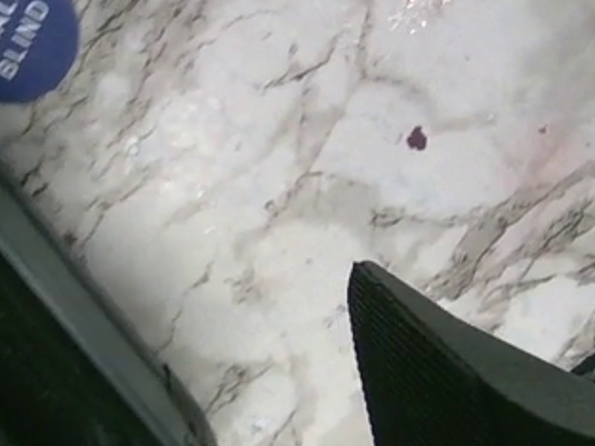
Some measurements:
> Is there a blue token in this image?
Yes
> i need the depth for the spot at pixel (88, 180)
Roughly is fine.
Approximately 265 mm
